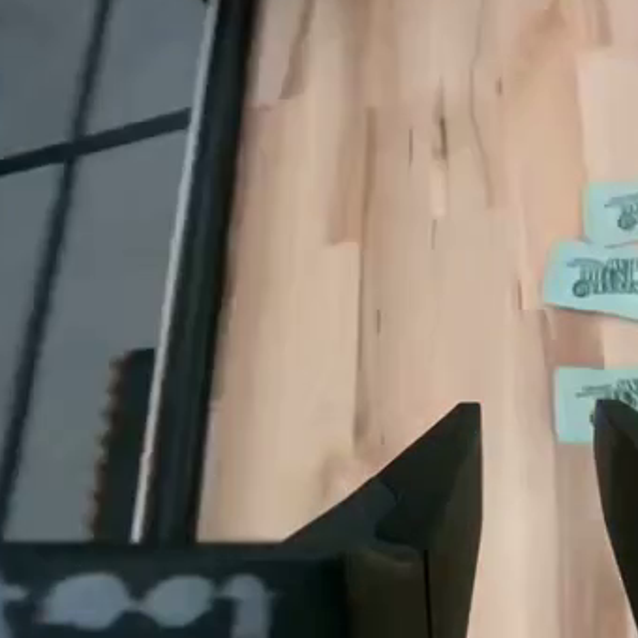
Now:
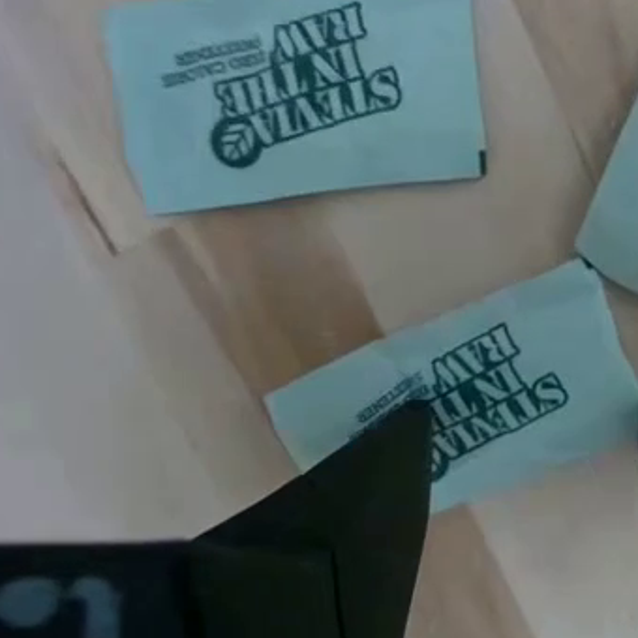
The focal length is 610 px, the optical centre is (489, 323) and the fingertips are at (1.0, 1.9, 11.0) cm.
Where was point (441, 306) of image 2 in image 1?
[629, 364]
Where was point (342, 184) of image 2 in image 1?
[612, 313]
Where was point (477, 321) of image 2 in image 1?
out of view
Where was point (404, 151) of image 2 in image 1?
[637, 308]
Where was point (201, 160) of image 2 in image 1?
[567, 291]
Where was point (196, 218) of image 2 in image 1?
[555, 309]
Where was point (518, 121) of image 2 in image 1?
out of view
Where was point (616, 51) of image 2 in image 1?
out of view
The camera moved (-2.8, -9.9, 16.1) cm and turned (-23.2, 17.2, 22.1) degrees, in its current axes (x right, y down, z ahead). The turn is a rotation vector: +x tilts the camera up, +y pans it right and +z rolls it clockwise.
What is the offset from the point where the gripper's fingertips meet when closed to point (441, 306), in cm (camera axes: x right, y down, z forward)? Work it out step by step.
Match in image 1: (629, 364)
Lens distortion: small
Without the rotation = (629, 364) rotated by (23.2, -17.2, -22.1) degrees = (404, 92)
Shift in y = 92 - 306 = -214 px
Pixels from centre = 92 - 323 = -231 px
Depth = (focal length * move down - pixels from centre * move ahead) / shift = (610 * (-9.9) - (-231) * 16.1) / (-214) = (-6039 - (-3719.1)) / (-214) = -2319.9 / (-214) = 10.8 cm
Right of the camera = (x - centre x) * depth / focal length = (441 - 489) * 10.8 / 610 = -0.8 cm
Down from the camera = (y - centre y) * depth / focal length = (306 - 323) * 10.8 / 610 = -0.3 cm
Offset = (right, down, depth) - fingertips = (-0.8, -0.3, 10.8) - (1.0, 1.9, 11.0) = (-1.8, -2.2, -0.2) cm
Is that point where the fingertips would close? no
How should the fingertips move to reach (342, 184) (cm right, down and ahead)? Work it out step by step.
Match in image 1: (612, 313)
Lens distortion: small
Without the rotation = (612, 313) rotated by (23.2, -17.2, -22.1) degrees = (367, 41)
Shift in y = 41 - 184 = -143 px
Pixels from centre = 41 - 323 = -282 px
Depth = (focal length * move down - pixels from centre * move ahead) / shift = (610 * (-9.9) - (-282) * 16.1) / (-143) = (-6039 - (-4540.2)) / (-143) = -1498.8 / (-143) = 10.5 cm
Right of the camera = (x - centre x) * depth / focal length = (342 - 489) * 10.5 / 610 = -2.5 cm
Down from the camera = (y - centre y) * depth / focal length = (184 - 323) * 10.5 / 610 = -2.4 cm
Offset = (right, down, depth) - fingertips = (-2.5, -2.4, 10.5) - (1.0, 1.9, 11.0) = (-3.5, -4.3, -0.5) cm
Is that point where the fingertips would close? no
